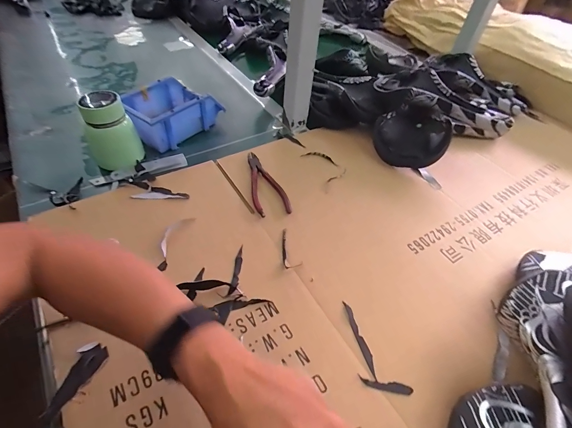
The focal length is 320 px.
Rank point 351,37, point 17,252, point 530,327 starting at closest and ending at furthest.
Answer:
point 17,252 → point 530,327 → point 351,37

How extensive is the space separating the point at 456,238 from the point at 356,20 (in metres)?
0.975

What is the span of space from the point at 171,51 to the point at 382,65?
60.6cm

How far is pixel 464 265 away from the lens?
472 mm

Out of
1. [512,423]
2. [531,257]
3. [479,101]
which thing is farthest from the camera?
[479,101]

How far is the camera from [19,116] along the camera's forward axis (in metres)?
0.668

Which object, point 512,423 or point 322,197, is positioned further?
point 322,197

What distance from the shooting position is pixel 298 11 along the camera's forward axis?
1.701ft

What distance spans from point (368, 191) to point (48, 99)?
741mm

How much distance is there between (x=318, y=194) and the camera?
54.7cm

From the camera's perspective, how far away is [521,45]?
0.796 meters

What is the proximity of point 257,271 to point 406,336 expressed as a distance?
0.683 feet

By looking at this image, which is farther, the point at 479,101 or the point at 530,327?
the point at 479,101

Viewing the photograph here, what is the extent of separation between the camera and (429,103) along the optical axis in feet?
1.993

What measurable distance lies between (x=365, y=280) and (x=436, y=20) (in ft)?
3.124

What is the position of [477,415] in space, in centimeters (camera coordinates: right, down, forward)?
(18.5, 19.5, 30.5)

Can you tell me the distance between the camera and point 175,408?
1.067 ft

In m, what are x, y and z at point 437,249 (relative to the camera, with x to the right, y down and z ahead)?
(0.235, 0.055, 0.488)

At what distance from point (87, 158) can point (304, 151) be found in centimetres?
41.5

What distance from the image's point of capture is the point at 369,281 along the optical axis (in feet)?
1.460

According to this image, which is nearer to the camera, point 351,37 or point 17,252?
point 17,252

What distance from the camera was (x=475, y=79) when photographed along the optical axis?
769 millimetres

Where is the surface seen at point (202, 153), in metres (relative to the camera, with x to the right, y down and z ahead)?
(-0.166, -0.121, 0.627)
